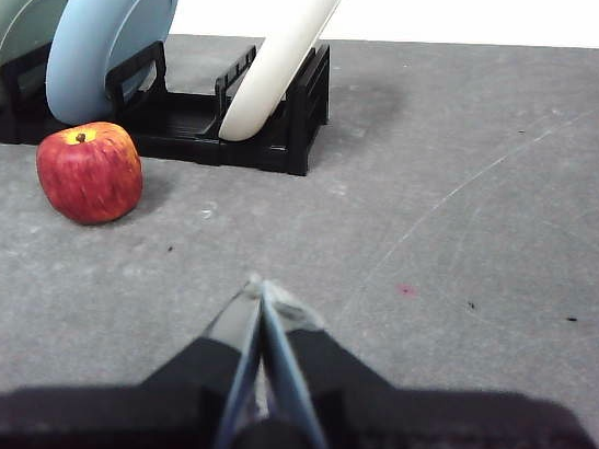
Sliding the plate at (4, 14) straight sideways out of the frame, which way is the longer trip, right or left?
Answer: Right.
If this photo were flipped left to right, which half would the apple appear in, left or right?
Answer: Right.
